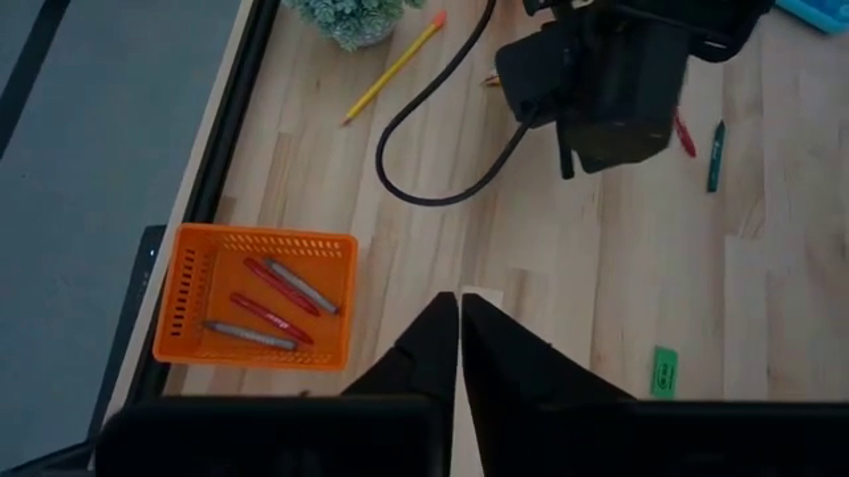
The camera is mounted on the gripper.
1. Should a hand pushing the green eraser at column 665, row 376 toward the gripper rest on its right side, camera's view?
Yes.
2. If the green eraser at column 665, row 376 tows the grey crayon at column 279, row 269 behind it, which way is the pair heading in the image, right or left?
Right.
